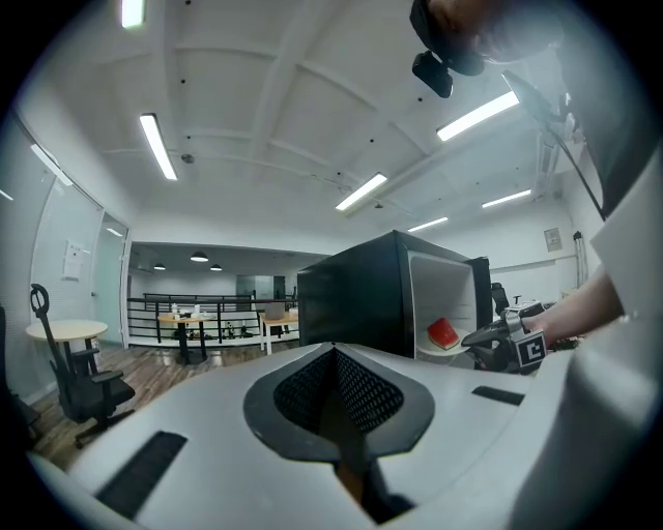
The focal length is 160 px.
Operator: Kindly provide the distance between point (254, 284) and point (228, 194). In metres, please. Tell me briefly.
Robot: About 2.41 metres, straight-line.
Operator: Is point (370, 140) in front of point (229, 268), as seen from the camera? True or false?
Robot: True
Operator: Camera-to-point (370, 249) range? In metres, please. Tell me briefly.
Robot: 0.21 metres or so.
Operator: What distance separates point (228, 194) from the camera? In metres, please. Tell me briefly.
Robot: The camera is 2.87 metres from point (228, 194).
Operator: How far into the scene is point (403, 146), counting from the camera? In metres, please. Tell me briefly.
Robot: It's about 2.27 metres away.
